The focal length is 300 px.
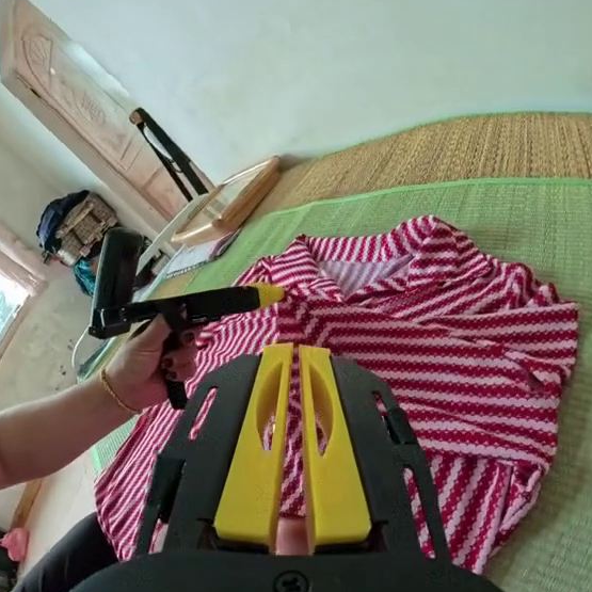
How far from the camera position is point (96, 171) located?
1.839 meters

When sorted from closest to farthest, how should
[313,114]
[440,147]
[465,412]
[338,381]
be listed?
[338,381], [465,412], [440,147], [313,114]

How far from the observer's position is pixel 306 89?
28.34 inches

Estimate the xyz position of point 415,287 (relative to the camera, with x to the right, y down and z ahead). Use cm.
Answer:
(13.4, -1.3, 32.7)

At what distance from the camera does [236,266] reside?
0.693m

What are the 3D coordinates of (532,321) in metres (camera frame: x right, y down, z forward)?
(0.204, 0.012, 0.212)

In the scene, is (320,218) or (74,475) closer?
(320,218)

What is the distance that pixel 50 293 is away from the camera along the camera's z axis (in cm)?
248.3

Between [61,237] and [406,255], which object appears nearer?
[406,255]

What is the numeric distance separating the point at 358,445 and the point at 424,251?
303mm

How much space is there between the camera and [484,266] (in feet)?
0.928

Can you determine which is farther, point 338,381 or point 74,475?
point 74,475

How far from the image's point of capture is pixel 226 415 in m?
0.080

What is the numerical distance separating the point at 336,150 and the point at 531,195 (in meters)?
0.611

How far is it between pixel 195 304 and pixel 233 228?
2.035 feet

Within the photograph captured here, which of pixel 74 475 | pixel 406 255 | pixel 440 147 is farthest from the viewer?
pixel 74 475

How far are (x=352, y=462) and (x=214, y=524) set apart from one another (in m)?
0.037

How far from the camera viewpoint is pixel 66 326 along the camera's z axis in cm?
262.3

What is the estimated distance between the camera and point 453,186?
42.3 cm

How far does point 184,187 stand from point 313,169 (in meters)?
0.880

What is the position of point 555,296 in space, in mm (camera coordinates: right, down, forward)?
(234, -12, 214)

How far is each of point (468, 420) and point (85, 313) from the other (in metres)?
3.502

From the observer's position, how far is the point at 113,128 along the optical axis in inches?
59.20
